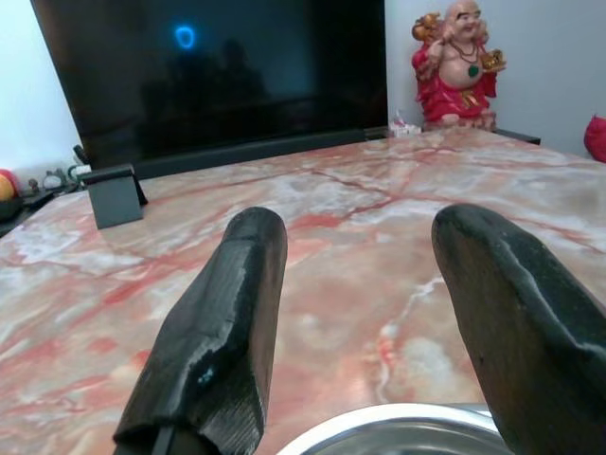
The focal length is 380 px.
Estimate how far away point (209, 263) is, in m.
0.072
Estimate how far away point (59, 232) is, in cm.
57.3
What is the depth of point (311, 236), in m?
0.435
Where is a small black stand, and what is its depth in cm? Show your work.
Location: (115, 189)
Edge pixels: (107, 168), (125, 222)
Size in pixels = √((125 - 107)² + (222 - 168)²) = 57 px
Actual size ≈ 8.6 cm
Distance = focal length × actual size / size in pixels = 380 × 8.6 / 57 = 57.3 cm
